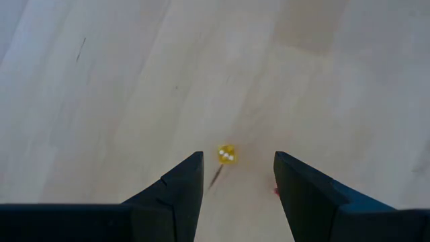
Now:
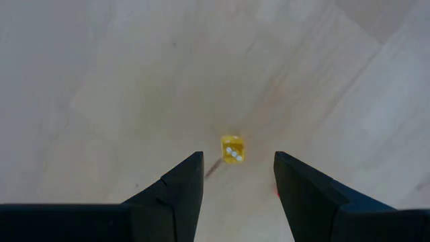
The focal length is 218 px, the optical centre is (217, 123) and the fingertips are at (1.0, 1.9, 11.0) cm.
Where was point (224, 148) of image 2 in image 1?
[219, 152]
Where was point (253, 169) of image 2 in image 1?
[248, 172]
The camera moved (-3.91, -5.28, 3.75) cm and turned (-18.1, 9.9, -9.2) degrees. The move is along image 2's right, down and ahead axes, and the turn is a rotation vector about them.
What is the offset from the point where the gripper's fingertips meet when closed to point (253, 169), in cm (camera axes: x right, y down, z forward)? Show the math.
Match in image 1: (248, 172)
Lens distortion: small
Corrected for the turn = (248, 172) rotated by (18.1, -9.9, 9.2) degrees = (207, 103)
Disparity in y = 103 - 169 = -66 px
Pixels from centre = 103 - 123 = -20 px
Depth = (focal length * move down - pixels from centre * move ahead) / disparity = (218 * (-5.28) - (-20) * 3.75) / (-66) = (-1151.04 - (-75)) / (-66) = -1076.04 / (-66) = 16.3 cm
Right of the camera = (x - centre x) * depth / focal length = (253 - 217) * 16.3 / 218 = 2.7 cm
Down from the camera = (y - centre y) * depth / focal length = (169 - 123) * 16.3 / 218 = 3.4 cm
Offset = (right, down, depth) - fingertips = (2.7, 3.4, 16.3) - (1.0, 1.9, 11.0) = (1.7, 1.5, 5.3) cm
Would closing now pinch that exact spot? no
